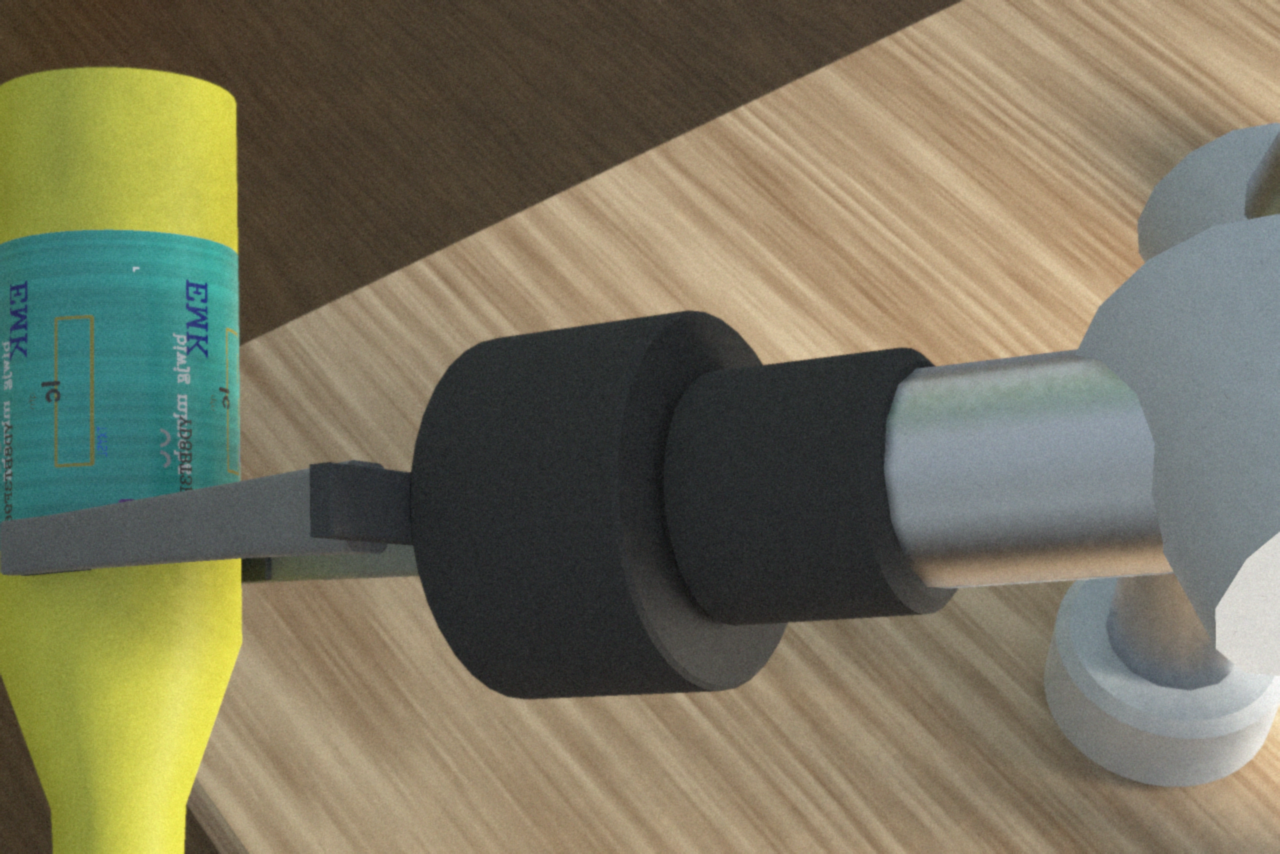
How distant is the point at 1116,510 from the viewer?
0.404 meters

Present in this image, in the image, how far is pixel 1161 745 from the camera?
0.702 m

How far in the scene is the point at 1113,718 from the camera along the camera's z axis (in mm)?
703

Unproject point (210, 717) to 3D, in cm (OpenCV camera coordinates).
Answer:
(-10.5, 7.1, 54.8)

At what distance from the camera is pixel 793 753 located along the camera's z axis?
2.394 feet

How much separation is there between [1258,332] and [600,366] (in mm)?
130

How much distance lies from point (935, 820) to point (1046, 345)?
0.717ft

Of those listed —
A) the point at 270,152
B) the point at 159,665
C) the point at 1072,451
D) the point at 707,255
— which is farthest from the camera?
the point at 270,152

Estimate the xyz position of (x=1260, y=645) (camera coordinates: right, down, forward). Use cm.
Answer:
(10.9, 3.8, 39.5)

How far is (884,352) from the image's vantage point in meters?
0.441

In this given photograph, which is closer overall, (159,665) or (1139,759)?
(159,665)

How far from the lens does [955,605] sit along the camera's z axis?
30.33 inches

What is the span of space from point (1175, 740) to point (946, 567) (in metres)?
0.300

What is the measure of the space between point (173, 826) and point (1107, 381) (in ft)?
0.854

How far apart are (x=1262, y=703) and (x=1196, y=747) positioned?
0.025 meters

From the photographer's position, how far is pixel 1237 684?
0.706 meters

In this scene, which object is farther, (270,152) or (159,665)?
(270,152)

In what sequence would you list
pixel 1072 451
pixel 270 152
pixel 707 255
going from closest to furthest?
1. pixel 1072 451
2. pixel 707 255
3. pixel 270 152

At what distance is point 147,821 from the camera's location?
21.10 inches

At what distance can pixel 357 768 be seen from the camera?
0.725 metres

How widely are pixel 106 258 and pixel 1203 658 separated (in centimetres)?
35.7

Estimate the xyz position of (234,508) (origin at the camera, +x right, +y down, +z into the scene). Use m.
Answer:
(-0.085, 0.017, 0.473)

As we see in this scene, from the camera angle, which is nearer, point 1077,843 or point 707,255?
point 1077,843
